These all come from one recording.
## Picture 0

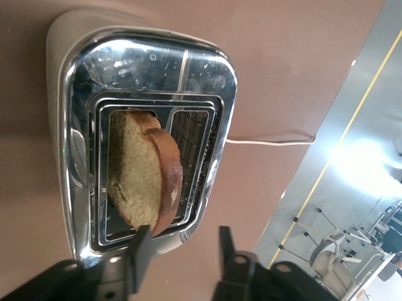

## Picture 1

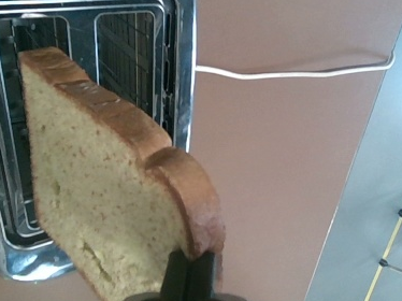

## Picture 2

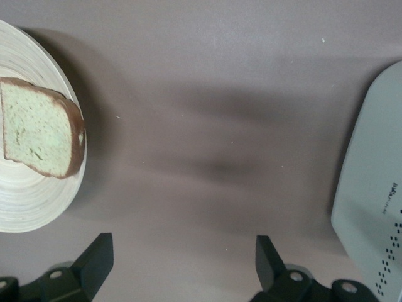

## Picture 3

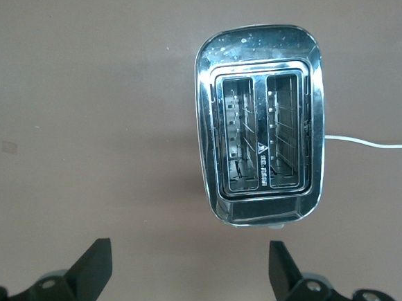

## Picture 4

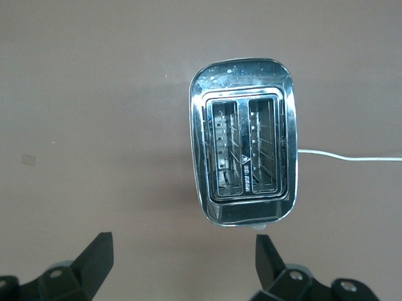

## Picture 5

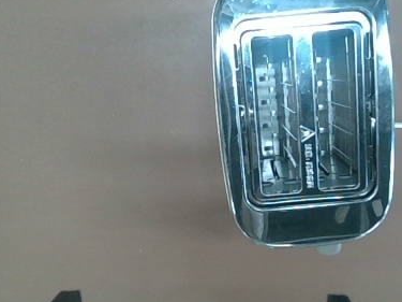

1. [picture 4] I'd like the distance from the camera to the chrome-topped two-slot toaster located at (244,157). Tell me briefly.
Approximately 359 mm.
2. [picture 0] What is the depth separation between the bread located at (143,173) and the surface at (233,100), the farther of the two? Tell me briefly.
45 mm farther.
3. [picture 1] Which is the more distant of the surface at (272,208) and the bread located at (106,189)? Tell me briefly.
I think the surface at (272,208).
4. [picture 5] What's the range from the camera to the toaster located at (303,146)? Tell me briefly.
Somewhere near 364 mm.
